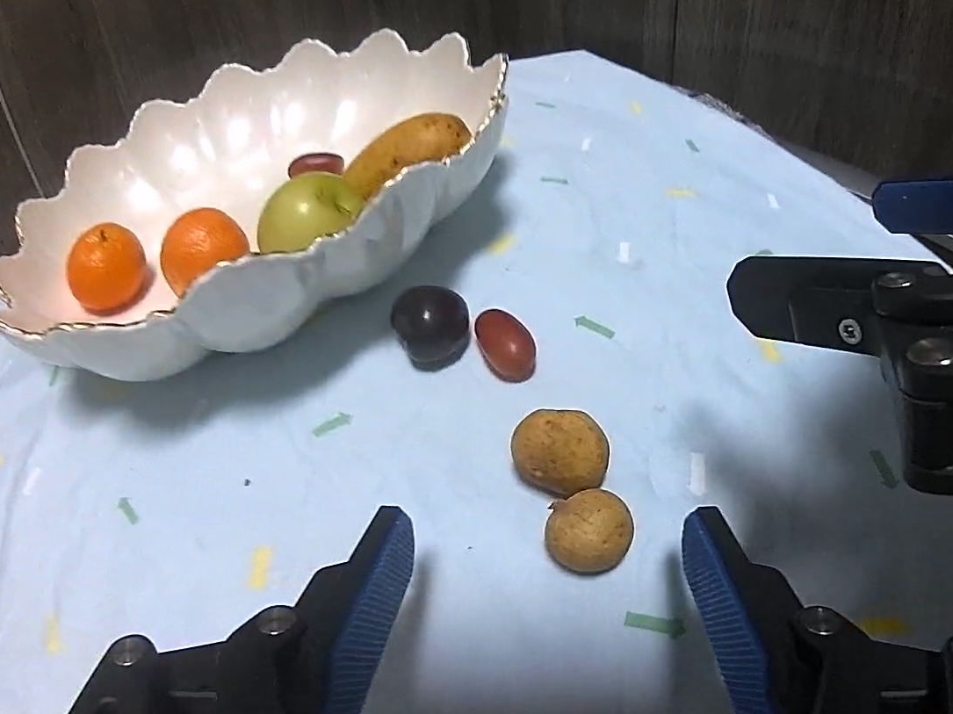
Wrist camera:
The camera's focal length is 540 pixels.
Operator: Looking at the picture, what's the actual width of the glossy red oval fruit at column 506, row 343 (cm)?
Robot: 1.9 centimetres
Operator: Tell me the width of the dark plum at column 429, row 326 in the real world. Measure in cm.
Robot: 2.7 centimetres
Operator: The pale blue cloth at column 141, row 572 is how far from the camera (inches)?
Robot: 5.2 inches
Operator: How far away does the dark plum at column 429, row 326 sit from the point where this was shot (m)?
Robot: 0.181 metres
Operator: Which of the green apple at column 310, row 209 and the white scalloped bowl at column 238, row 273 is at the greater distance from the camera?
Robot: the green apple
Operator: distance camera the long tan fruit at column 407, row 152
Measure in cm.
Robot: 20.1 centimetres
